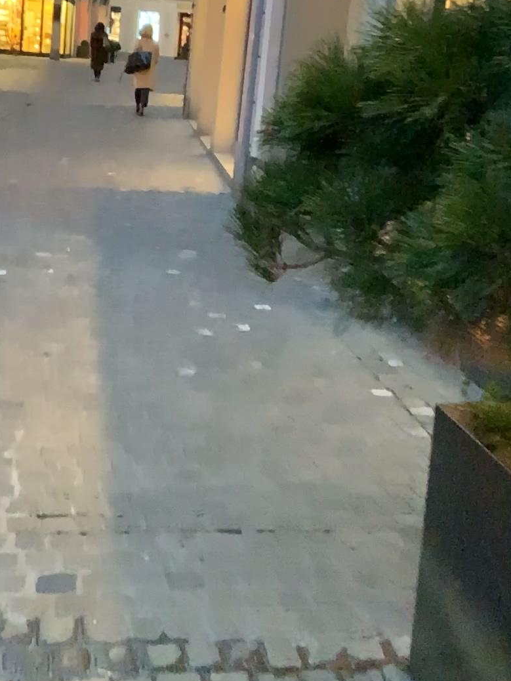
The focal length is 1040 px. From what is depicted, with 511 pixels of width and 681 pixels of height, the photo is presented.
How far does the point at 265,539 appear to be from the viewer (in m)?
2.83

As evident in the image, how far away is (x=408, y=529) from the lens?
9.61 feet

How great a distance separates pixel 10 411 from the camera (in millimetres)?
3573

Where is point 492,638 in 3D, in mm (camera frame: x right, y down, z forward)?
(408, 512, 1898)

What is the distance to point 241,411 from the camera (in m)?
3.77

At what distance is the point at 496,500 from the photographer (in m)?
1.86

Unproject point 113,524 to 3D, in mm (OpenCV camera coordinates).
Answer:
(-381, 491, 2830)

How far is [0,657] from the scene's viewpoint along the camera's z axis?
7.25 feet

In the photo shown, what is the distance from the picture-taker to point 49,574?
255 centimetres

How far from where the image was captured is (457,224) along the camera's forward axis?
143 centimetres

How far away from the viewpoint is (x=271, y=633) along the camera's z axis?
240 cm

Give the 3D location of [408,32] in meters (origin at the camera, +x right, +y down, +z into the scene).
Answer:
(0.25, -0.51, 1.71)

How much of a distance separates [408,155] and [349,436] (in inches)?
80.0
